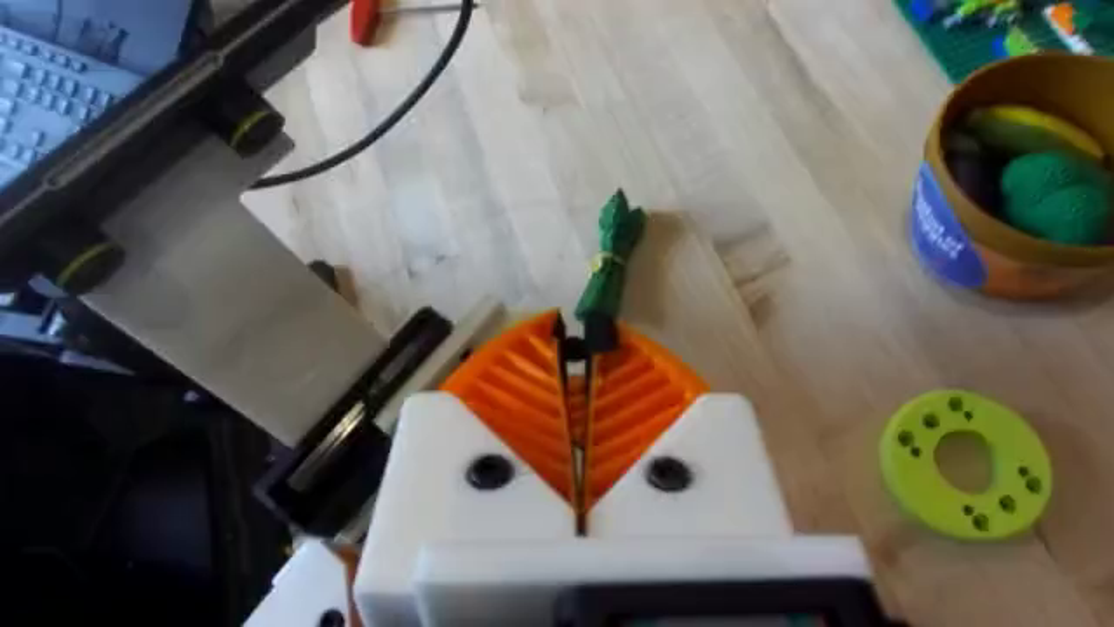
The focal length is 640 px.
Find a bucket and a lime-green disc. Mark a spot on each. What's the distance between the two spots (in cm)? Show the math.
Bucket: at (980, 255), depth ≈ 38.9 cm
Lime-green disc: at (993, 514), depth ≈ 37.1 cm
Difference in the image plane ≈ 15.3 cm
Depth difference = 38.9 - 37.1 = 1.8 cm
Distance = √(difference in the image plane² + depth difference²) = √(15.3² + 1.8²) = 15.4 cm
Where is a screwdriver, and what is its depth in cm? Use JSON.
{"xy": [366, 33], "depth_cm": 63.0}
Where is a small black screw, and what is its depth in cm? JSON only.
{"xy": [667, 471], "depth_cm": 12.3}
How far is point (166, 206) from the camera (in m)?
0.201
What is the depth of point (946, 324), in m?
0.441
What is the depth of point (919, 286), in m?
0.455
